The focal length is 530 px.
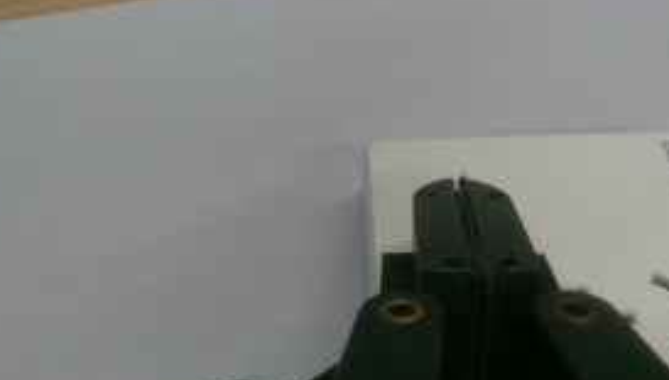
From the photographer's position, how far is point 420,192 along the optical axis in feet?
0.323

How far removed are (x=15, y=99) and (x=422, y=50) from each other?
128 mm

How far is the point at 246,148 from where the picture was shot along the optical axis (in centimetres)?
16.3

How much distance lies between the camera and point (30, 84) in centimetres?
17.7

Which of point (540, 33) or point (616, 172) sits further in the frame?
point (540, 33)

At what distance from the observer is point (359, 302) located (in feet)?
0.452

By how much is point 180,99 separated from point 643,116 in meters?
0.149

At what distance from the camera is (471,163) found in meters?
0.128

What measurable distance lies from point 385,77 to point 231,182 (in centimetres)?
6.1

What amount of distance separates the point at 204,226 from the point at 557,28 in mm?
138

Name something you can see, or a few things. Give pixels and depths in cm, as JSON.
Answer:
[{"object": "sockets", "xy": [667, 312], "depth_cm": 10.7}]

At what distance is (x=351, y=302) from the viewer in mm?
138

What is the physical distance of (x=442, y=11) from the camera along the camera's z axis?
7.47 inches

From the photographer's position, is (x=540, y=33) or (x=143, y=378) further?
(x=540, y=33)

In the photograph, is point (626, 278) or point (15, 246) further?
point (15, 246)

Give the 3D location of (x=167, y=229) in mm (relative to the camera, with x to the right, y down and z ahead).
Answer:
(-44, 11, 151)

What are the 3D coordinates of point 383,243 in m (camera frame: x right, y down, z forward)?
(0.010, 0.010, 0.101)

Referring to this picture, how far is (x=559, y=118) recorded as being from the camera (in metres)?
0.164
